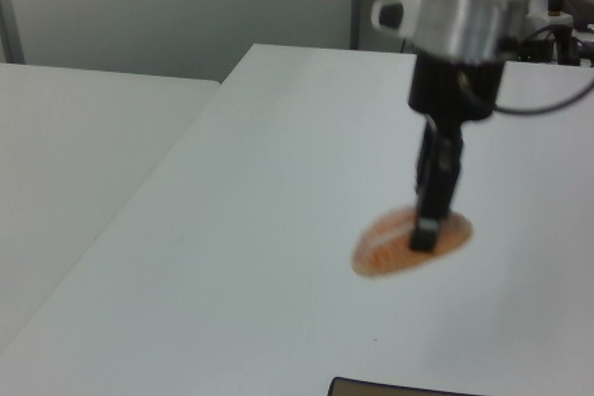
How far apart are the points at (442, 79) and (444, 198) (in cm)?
10.1
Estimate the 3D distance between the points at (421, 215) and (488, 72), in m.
0.137
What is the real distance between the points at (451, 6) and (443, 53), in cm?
3.8
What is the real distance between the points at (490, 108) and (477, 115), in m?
0.017
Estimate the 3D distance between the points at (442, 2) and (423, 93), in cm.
7.8
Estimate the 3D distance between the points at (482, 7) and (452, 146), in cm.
11.7
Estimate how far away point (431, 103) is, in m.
0.703
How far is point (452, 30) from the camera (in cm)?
66.4
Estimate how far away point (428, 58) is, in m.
0.714
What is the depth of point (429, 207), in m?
0.729
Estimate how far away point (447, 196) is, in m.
0.711
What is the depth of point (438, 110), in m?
0.701
